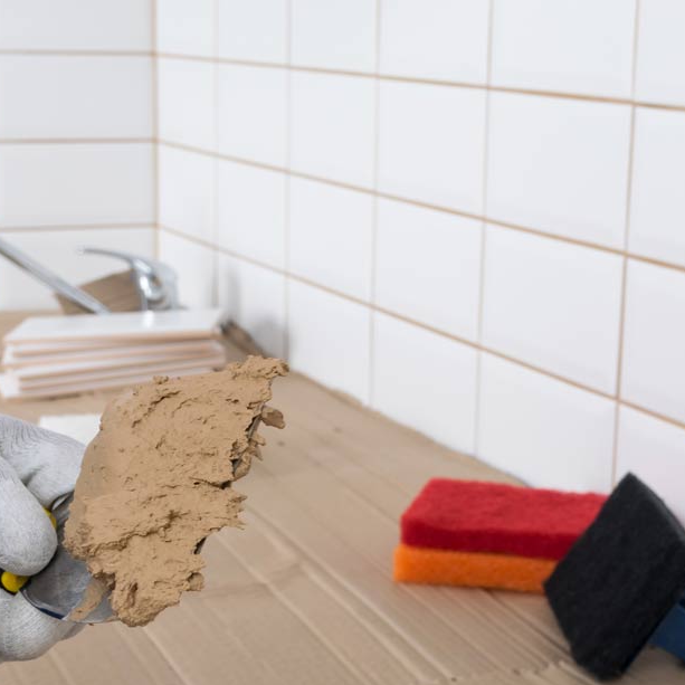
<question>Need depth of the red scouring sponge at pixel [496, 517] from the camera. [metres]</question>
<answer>~1.845 metres</answer>
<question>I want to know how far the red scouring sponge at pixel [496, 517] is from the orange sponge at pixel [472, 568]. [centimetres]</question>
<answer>~4.5 centimetres</answer>
